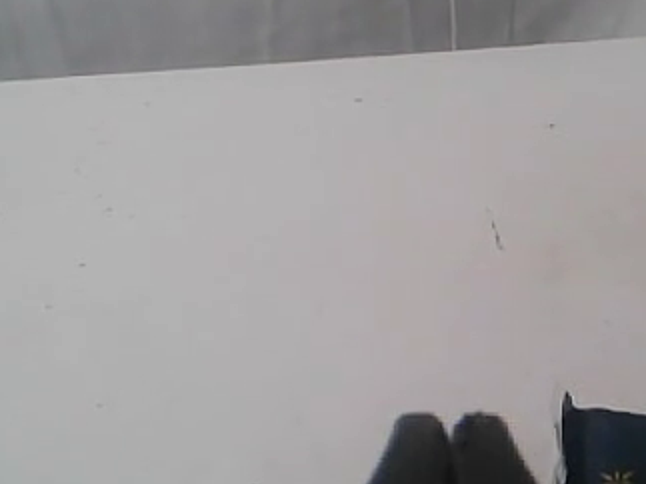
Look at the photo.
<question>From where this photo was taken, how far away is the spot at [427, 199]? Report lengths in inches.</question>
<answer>21.3 in</answer>
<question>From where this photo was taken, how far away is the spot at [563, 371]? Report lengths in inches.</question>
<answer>15.9 in</answer>
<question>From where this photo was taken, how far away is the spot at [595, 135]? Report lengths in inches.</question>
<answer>23.3 in</answer>
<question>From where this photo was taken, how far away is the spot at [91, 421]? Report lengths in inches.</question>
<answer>16.1 in</answer>
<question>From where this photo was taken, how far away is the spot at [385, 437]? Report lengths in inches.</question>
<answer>15.0 in</answer>
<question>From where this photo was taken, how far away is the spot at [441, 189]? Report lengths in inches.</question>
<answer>21.7 in</answer>
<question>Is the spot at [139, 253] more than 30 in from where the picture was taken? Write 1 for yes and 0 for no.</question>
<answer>0</answer>
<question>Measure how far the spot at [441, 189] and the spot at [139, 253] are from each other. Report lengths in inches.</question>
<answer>6.5 in</answer>
